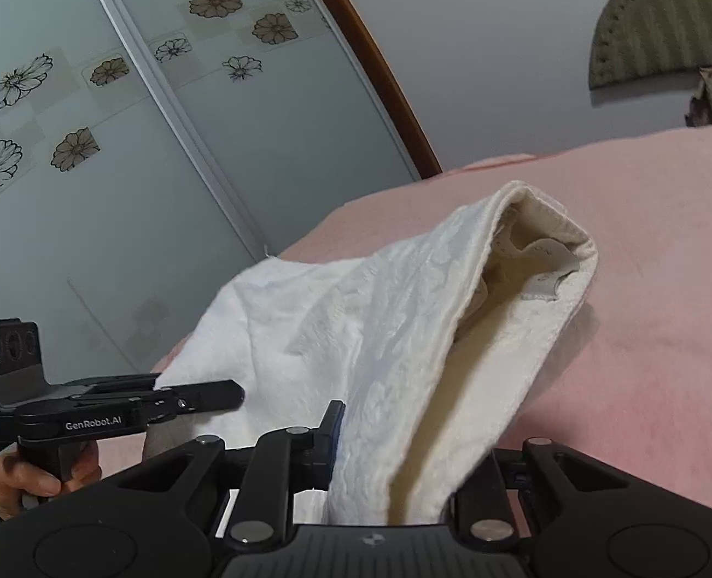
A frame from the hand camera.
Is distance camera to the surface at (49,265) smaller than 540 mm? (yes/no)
no
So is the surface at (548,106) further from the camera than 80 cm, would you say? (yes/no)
yes
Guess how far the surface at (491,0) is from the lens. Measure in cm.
around 106 cm
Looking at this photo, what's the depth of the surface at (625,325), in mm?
around 236 mm
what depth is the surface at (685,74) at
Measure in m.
around 0.78 m
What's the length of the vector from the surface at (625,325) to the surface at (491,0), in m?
around 1.33 m
